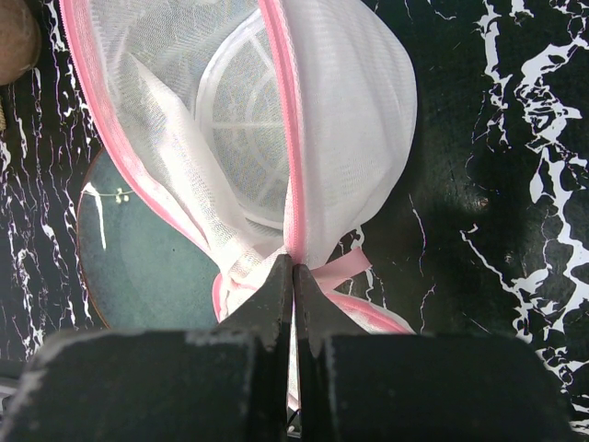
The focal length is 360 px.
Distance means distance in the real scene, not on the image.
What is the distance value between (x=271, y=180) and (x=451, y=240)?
0.124 metres

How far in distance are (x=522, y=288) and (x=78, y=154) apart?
44.5 cm

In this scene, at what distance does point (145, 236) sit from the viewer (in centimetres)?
34.9

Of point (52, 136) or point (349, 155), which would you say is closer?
point (349, 155)

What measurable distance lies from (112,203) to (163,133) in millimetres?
216

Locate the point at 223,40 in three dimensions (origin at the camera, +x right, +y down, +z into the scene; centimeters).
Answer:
(-4.9, -12.0, 23.4)

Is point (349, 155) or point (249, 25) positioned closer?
point (349, 155)

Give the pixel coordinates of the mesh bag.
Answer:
[340,101]

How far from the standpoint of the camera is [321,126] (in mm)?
141

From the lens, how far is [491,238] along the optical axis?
0.703ft

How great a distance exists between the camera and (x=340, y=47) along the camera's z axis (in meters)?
0.148

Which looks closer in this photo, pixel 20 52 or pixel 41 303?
pixel 20 52

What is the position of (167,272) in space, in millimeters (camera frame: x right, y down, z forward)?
(-122, 44, 338)

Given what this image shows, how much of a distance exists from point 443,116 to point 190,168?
155 mm

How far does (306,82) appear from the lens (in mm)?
129

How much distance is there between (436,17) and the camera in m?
0.219

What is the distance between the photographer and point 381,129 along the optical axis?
186mm

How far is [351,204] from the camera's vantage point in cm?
17.1
